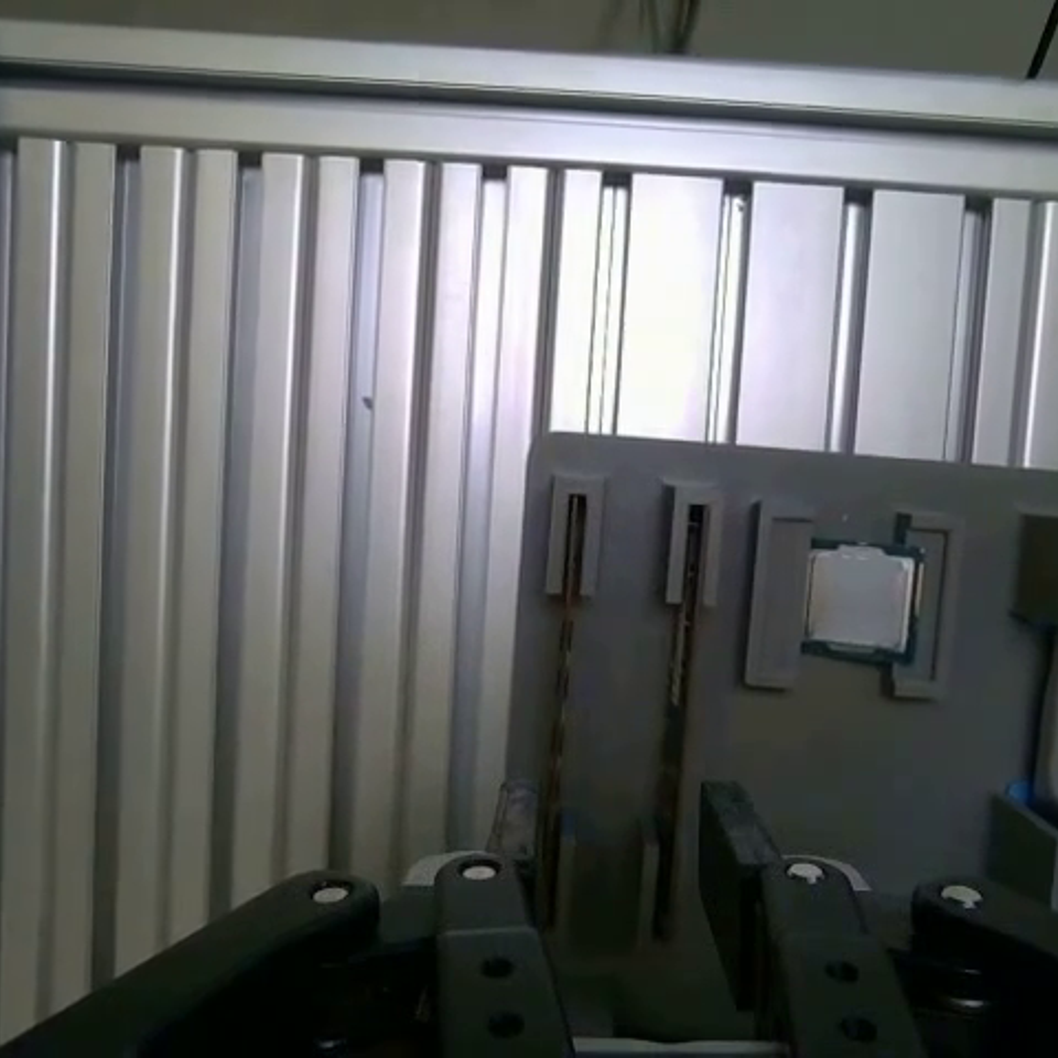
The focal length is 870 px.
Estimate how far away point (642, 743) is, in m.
0.285
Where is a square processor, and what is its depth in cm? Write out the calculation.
Pixel: (860, 607)
Endpoints: (858, 660), (866, 546)
Apparent size = √((866 - 858)² + (660 - 546)²) = 114 px
Physical size ≈ 3.6 cm
Depth = focal length × physical size / apparent size = 870 × 3.6 / 114 = 27.5 cm
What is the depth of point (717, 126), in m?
0.284
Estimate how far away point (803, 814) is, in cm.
28.6
